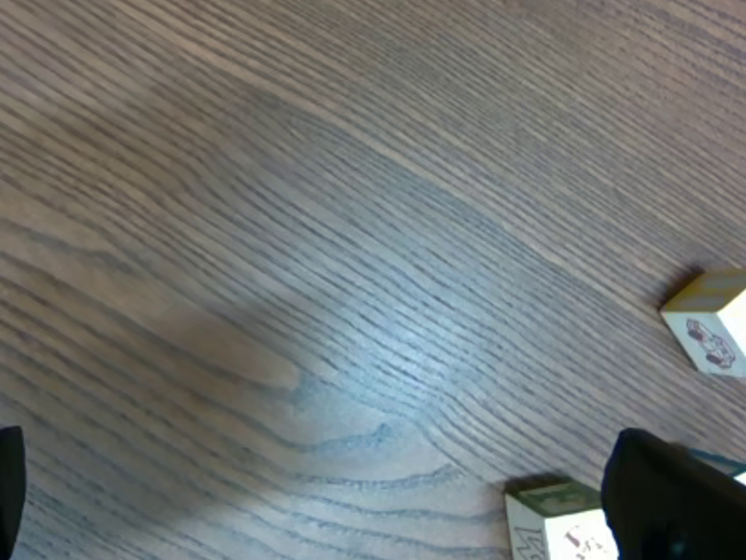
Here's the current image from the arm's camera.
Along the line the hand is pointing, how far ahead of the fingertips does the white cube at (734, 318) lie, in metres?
Estimated 0.110m.
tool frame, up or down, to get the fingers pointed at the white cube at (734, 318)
Go down.
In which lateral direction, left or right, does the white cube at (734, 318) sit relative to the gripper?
Right!
